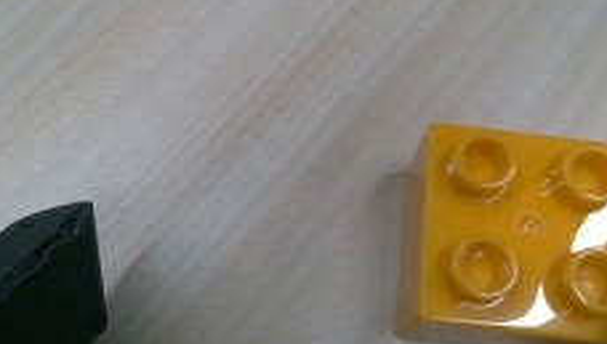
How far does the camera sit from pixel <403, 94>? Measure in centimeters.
11.7 centimeters
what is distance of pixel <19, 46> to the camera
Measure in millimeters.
120 millimeters
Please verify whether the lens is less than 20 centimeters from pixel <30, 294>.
yes
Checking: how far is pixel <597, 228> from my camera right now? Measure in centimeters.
8.6 centimeters
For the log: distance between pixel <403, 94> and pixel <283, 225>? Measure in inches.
1.4 inches
